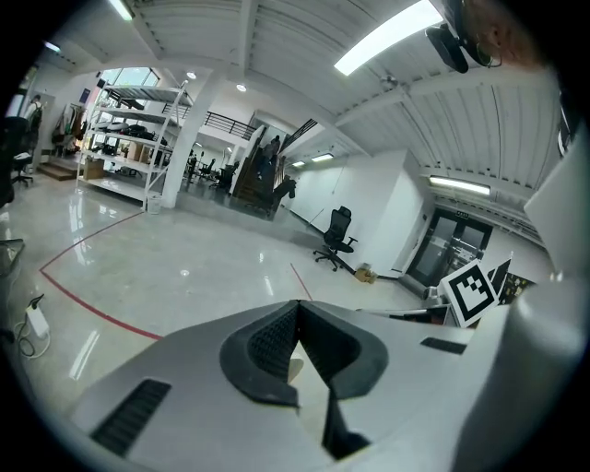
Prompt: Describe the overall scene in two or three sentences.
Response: A fisheye view shows a large, bright indoor workspace with a shiny grey floor marked with red lines. White shelving stands on the left, an office chair sits near a white wall, and glass doors are on the right. A grey gripper with black fingers fills the foreground.

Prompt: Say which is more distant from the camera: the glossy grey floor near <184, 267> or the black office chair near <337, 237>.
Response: the black office chair

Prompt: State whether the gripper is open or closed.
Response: Closed, fingertips together

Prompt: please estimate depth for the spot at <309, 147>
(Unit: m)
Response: 3.98 m

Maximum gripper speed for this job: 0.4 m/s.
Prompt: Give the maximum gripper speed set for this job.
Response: 0.4 m/s

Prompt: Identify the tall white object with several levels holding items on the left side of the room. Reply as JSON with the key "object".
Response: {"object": "shelving unit"}

